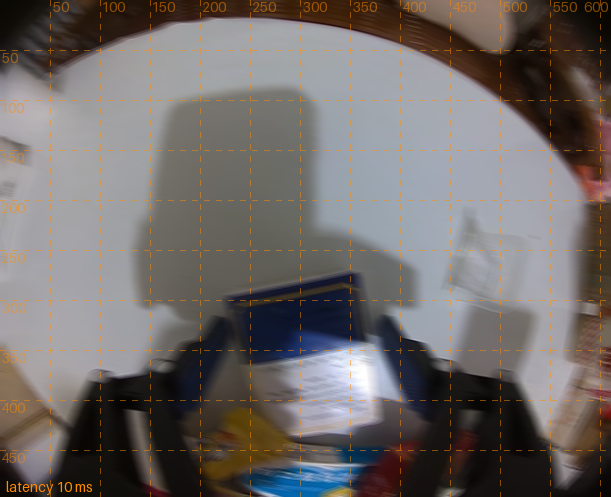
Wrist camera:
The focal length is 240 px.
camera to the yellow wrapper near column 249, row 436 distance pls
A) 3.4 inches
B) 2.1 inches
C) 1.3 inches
A
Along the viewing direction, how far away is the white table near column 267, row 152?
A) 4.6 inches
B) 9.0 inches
A
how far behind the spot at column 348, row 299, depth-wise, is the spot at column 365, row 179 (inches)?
0.8 inches.
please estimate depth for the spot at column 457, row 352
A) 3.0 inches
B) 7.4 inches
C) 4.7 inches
C
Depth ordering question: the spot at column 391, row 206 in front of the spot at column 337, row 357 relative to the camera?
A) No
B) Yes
A
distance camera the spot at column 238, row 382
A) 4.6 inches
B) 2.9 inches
A
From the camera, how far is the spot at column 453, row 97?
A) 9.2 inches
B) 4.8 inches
B
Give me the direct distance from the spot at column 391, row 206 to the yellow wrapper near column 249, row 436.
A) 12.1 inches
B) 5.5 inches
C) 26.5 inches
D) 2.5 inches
B
